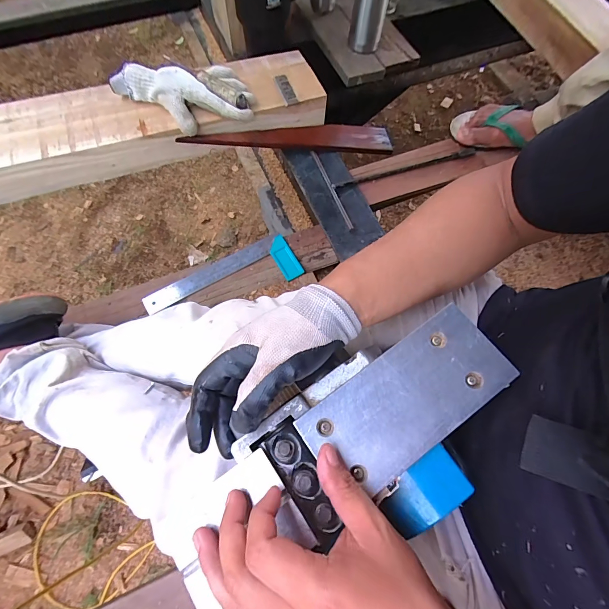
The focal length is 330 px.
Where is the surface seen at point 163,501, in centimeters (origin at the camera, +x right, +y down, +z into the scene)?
(-13.8, 19.3, 32.3)

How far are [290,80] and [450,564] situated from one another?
0.746 meters

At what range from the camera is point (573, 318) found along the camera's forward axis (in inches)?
9.97

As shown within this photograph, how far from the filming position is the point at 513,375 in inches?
10.08

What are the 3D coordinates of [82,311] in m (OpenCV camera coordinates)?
(-0.426, 0.014, 0.632)

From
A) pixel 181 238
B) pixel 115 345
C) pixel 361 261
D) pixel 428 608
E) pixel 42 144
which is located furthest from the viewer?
pixel 181 238

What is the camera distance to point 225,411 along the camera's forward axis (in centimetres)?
28.0

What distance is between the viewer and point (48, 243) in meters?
1.576

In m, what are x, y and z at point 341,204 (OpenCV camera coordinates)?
(0.067, -0.181, 0.599)

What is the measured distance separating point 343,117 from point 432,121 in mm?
1278

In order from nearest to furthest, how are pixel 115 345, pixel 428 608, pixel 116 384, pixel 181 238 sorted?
pixel 428 608 < pixel 116 384 < pixel 115 345 < pixel 181 238

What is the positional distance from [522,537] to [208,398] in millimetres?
251

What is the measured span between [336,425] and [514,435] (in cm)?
13.3

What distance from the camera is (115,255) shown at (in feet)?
5.220

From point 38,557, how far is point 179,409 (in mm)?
1316

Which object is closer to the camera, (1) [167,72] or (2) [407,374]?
(2) [407,374]

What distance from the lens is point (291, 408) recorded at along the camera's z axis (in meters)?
0.258

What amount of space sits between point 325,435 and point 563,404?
165 millimetres

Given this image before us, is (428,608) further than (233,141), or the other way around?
(233,141)

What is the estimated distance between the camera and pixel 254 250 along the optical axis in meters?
0.691

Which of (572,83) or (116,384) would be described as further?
(572,83)

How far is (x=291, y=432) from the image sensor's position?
0.255 metres

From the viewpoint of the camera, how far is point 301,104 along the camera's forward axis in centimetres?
61.3
